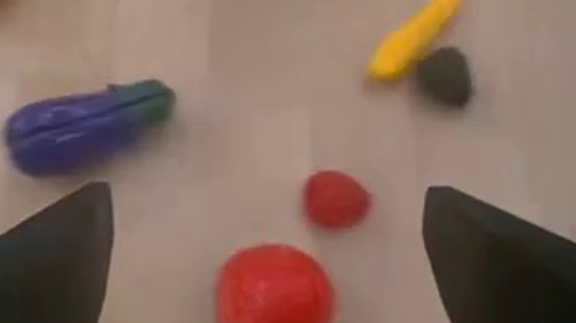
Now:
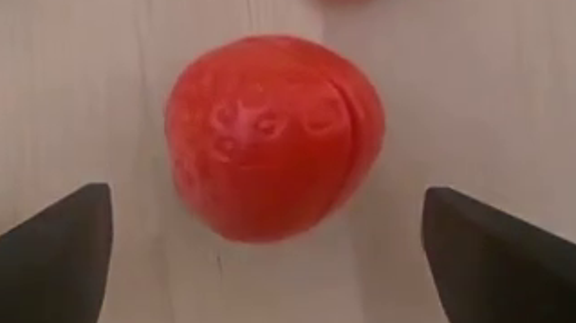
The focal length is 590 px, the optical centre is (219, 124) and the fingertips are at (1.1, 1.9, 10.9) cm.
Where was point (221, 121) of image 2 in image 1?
[248, 287]
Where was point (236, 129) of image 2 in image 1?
[256, 292]
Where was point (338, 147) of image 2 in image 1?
[309, 309]
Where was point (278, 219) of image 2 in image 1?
out of view
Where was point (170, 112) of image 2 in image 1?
[220, 279]
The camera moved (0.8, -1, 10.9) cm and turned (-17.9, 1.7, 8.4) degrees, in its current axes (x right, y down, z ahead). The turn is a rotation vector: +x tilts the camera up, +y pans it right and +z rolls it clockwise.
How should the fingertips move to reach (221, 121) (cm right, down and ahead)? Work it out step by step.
Match in image 1: (248, 287)
Lens distortion: small, but there's too little parallax to triangulate reliably
Estimated depth: about 11.4 cm
Right of the camera = (x - centre x) * depth / focal length = (221 - 219) * 11.4 / 590 = 0.0 cm
Down from the camera = (y - centre y) * depth / focal length = (121 - 124) * 11.4 / 590 = -0.1 cm
From the fingertips = (right, down, depth) - fingertips = (0.0, -0.1, 11.4) - (1.1, 1.9, 10.9) = (-1.1, -2.0, 0.5) cm
Is that point where the fingertips would close? maybe
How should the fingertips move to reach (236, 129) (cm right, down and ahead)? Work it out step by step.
Match in image 1: (256, 292)
Lens distortion: small, but there's too little parallax to triangulate reliably
Estimated depth: about 11.2 cm
Right of the camera = (x - centre x) * depth / focal length = (236 - 219) * 11.2 / 590 = 0.3 cm
Down from the camera = (y - centre y) * depth / focal length = (129 - 124) * 11.2 / 590 = 0.1 cm
From the fingertips = (right, down, depth) - fingertips = (0.3, 0.1, 11.2) - (1.1, 1.9, 10.9) = (-0.8, -1.8, 0.3) cm
Is that point where the fingertips would close? maybe
